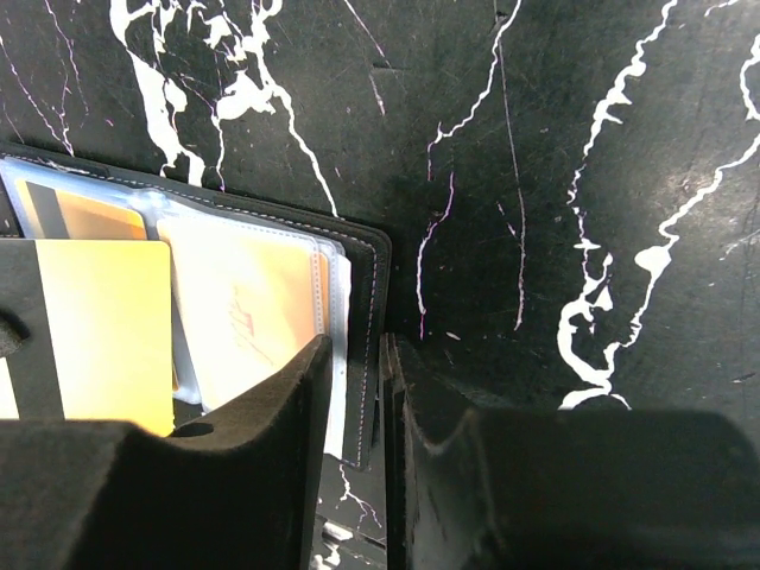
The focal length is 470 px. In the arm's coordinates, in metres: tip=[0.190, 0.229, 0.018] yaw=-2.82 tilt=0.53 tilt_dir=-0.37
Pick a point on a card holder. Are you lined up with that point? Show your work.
Card holder: pixel (365, 244)
Spot straight below the gripper: (356, 340)
Gap right in the picture ≈ 0.002 m
Gap up in the picture ≈ 0.034 m
Picture right, in the arm's axes = (cos(yaw), sin(yaw)) = (cos(-2.82), sin(-2.82)) = (-0.949, -0.316)
Picture up, in the arm's axes = (-sin(yaw), cos(yaw)) = (0.316, -0.949)
Move = gap right × picture right + gap up × picture up = 0.002 × (-0.949, -0.316) + 0.034 × (0.316, -0.949) = (0.009, -0.033) m
Goal = tip + move = (0.190, 0.229) + (0.009, -0.033) = (0.199, 0.196) m
Length of the move = √(0.009² + (-0.033)²) = 0.034 m
Lined up (within 0.02 m)? 0.034 ≥ 0.02, so no
